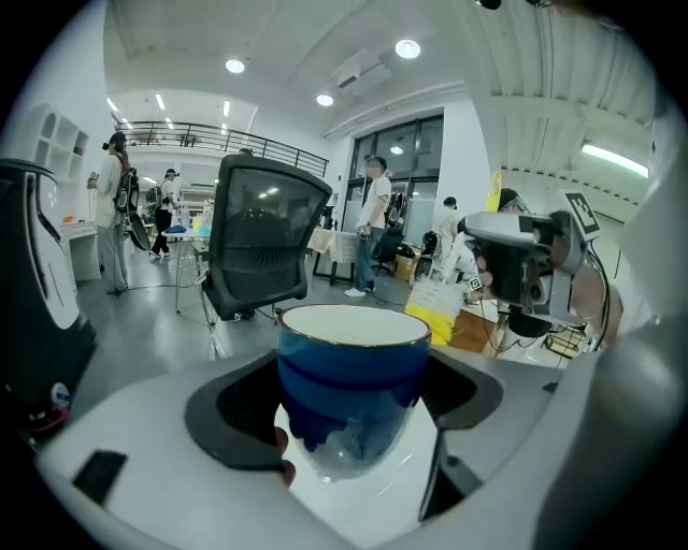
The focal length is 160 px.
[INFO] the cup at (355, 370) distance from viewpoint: 0.07 m
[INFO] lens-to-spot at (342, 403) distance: 0.07 m
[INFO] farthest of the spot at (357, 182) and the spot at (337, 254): the spot at (357, 182)
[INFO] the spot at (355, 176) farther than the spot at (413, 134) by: 1.58 m
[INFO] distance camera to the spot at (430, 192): 3.68 m
